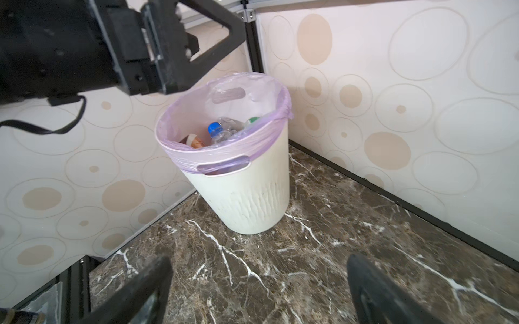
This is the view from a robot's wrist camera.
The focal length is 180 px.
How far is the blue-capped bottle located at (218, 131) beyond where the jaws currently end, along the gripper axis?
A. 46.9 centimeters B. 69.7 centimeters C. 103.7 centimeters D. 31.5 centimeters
D. 31.5 centimeters
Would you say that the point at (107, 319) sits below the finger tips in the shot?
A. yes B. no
A. yes
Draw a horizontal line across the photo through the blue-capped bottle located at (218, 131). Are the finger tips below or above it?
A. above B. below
B. below
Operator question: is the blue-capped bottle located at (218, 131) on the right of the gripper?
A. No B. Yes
A. No
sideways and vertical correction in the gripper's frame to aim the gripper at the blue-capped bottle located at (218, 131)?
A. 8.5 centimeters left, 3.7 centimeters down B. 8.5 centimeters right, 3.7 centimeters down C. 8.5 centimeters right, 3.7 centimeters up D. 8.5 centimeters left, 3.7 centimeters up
A. 8.5 centimeters left, 3.7 centimeters down
